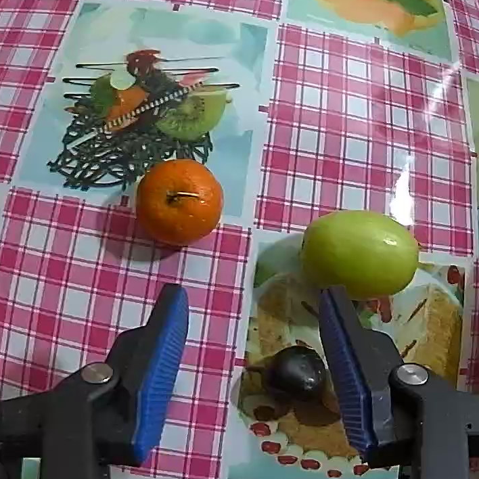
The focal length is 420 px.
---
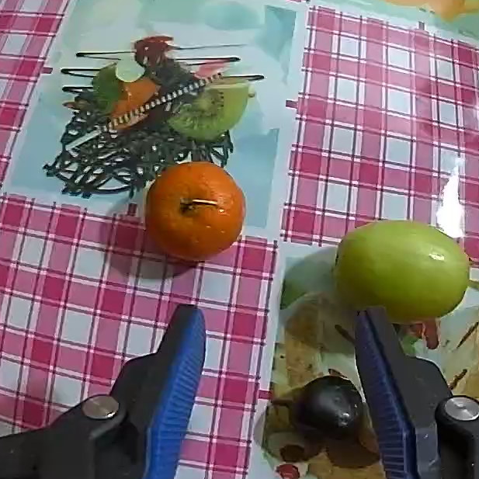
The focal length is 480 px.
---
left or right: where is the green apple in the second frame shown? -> right
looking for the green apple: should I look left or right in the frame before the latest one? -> right
